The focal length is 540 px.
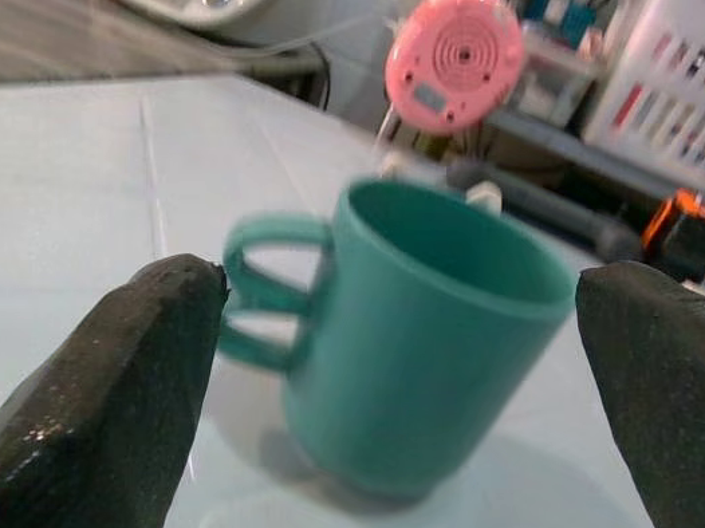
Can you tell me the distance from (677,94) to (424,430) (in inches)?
21.25

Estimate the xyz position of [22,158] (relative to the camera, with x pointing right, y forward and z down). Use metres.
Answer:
(-0.189, 0.319, -0.060)

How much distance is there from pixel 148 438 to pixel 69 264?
0.673 ft

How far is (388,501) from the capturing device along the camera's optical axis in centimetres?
19.0

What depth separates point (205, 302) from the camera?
0.298 feet

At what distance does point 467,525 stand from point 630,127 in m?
0.514

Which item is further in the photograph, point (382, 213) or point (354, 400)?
point (382, 213)

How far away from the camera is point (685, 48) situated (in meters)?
0.525

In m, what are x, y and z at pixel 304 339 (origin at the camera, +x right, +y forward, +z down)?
(-0.015, 0.174, 0.024)

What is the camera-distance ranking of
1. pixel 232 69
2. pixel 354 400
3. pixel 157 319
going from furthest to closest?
1. pixel 232 69
2. pixel 354 400
3. pixel 157 319

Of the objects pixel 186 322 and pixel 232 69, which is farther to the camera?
pixel 232 69

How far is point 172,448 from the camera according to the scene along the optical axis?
0.257 ft

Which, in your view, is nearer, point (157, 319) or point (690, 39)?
point (157, 319)

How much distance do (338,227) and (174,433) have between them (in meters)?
0.090

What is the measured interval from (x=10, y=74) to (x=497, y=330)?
44.8cm

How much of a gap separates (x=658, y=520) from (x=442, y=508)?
0.435 feet

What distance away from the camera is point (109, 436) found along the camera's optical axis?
60mm

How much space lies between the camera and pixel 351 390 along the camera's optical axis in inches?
6.40

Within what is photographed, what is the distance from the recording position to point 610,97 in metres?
0.566

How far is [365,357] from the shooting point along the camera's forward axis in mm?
156

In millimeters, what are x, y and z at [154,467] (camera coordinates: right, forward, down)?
(-26, 72, 27)

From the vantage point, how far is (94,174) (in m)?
0.331

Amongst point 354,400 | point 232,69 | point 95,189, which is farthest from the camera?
point 232,69
